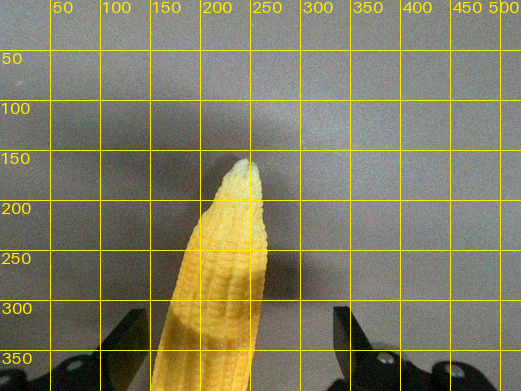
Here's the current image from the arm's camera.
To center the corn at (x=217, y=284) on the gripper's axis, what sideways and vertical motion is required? left 8 millimeters, up 26 millimeters
